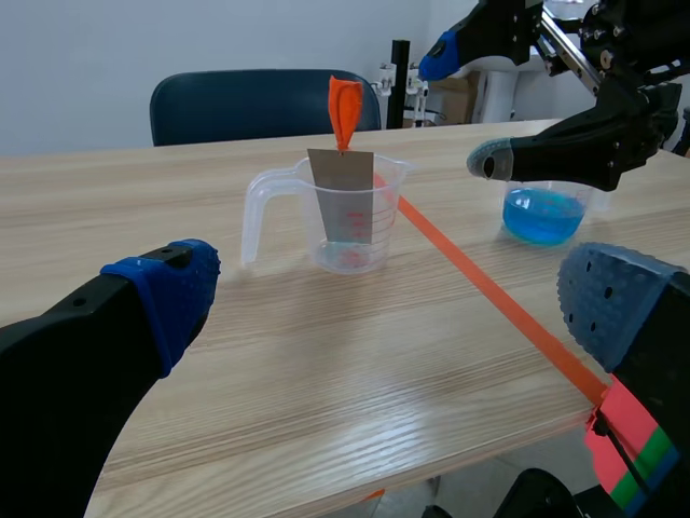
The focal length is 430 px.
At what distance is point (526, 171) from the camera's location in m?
0.251

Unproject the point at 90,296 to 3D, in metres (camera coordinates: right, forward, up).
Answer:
(-0.048, 0.077, -0.005)

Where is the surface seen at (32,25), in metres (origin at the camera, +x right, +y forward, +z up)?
(-0.893, 1.189, 0.683)

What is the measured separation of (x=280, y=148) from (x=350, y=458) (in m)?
0.534

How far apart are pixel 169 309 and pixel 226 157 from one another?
573mm

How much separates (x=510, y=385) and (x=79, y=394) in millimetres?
264

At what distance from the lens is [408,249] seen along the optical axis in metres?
0.420

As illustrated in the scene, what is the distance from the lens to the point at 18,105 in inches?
49.80

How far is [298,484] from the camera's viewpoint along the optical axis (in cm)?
21.8

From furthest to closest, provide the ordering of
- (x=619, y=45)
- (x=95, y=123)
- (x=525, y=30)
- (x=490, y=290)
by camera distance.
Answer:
1. (x=95, y=123)
2. (x=490, y=290)
3. (x=525, y=30)
4. (x=619, y=45)

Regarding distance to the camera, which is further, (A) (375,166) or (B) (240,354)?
(A) (375,166)

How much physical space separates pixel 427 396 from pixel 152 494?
0.532ft

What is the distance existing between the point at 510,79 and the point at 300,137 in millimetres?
2152

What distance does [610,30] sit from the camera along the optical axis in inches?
9.63

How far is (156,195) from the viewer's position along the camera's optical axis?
19.70 inches

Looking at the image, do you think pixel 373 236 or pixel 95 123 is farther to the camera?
pixel 95 123

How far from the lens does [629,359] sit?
8.8 centimetres

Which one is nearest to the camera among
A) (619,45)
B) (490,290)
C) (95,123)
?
(619,45)

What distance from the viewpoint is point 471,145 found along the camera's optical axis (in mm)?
715

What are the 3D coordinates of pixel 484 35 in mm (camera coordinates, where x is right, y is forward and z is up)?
(97, 300, 166)

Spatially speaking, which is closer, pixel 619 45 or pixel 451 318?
pixel 619 45

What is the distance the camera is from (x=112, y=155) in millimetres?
607

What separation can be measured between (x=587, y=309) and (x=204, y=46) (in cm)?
160.7
